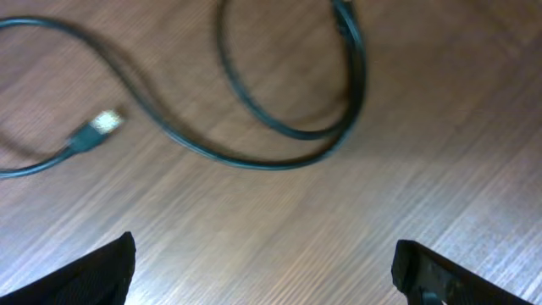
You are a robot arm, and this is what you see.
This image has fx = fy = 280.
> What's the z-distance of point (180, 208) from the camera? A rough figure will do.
Roughly 19 cm.
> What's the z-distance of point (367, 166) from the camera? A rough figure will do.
Roughly 20 cm.
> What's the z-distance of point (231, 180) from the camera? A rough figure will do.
Roughly 19 cm.
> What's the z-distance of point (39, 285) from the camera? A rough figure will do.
Roughly 6 cm.
